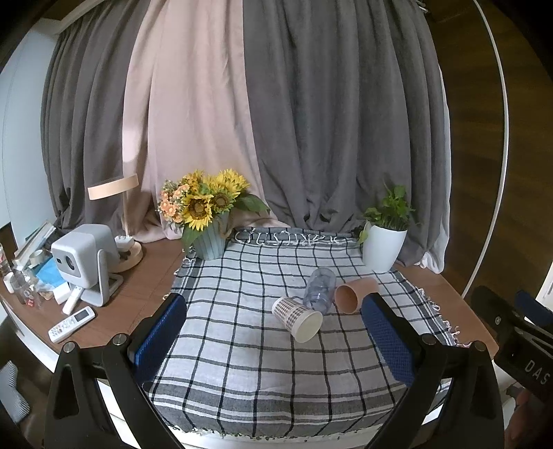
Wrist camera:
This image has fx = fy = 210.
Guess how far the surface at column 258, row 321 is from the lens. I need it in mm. Around 443 mm.
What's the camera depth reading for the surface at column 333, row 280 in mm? Around 575 mm.
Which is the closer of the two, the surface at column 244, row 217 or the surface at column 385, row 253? The surface at column 385, row 253.
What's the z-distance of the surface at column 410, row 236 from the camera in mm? Around 650 mm.
